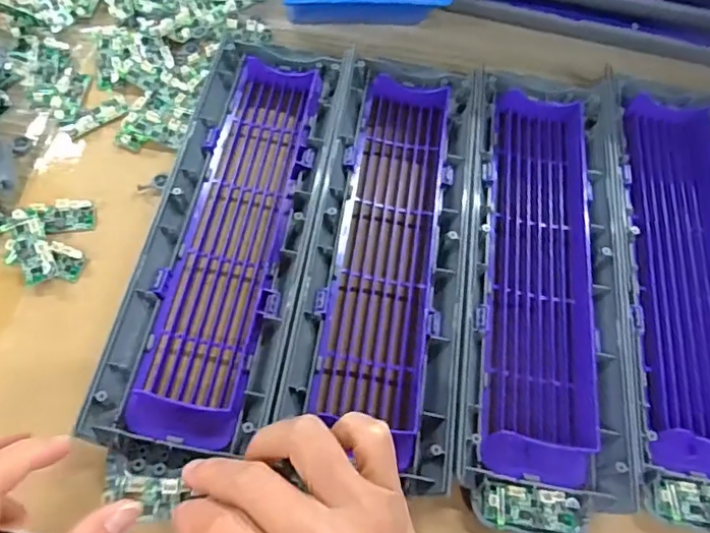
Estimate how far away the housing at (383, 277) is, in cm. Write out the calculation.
Opposite edges: (429, 71), (407, 493)
Physical span: about 24.6 cm
Span in the image = sqrt((429 - 407)^2 + (493 - 71)^2) = 423 px
Focal length: about 570 px
Distance from the camera = focal length * physical span / span in the image = 570 * 24.6 / 423 = 33.1 cm
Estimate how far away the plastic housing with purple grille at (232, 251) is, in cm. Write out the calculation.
Opposite edges: (322, 56), (148, 518)
Physical span: about 27.9 cm
Span in the image = sqrt((322 - 148)^2 + (518 - 56)^2) = 494 px
Distance from the camera = focal length * physical span / span in the image = 570 * 27.9 / 494 = 32.2 cm
